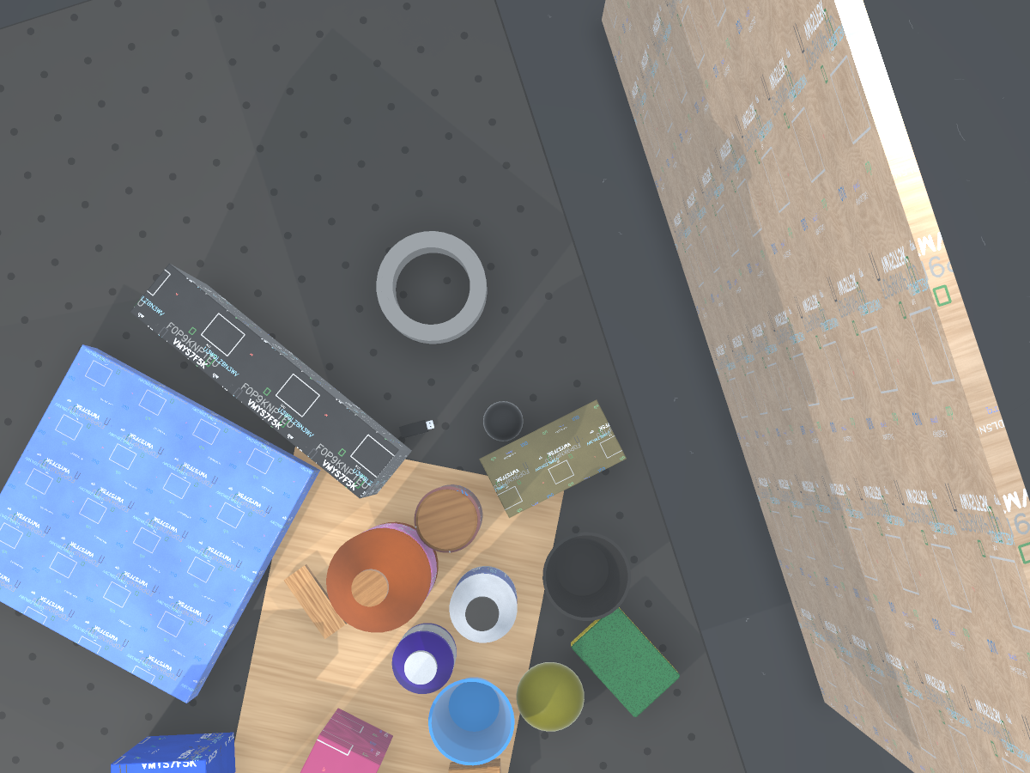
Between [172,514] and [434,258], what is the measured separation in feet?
1.191

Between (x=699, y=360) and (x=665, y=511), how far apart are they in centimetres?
23.0

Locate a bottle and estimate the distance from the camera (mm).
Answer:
(483, 605), 1607 mm

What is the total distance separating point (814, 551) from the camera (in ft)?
7.514

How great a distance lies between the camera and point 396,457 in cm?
165.8

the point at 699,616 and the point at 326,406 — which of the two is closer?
the point at 326,406

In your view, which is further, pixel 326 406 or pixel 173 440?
pixel 173 440

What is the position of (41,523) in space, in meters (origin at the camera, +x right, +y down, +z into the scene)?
(-0.457, 0.132, 1.743)

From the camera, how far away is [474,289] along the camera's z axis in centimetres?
176.7

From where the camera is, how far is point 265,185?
1820 mm

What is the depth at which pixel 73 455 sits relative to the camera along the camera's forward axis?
5.728 ft

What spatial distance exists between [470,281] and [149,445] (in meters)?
0.350

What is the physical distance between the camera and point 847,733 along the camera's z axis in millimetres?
2663

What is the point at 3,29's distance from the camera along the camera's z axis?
1.826 metres

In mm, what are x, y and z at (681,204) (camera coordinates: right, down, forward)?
(229, -249, 2478)

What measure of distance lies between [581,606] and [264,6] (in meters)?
0.681

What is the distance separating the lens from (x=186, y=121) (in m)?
1.822

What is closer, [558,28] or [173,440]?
[173,440]
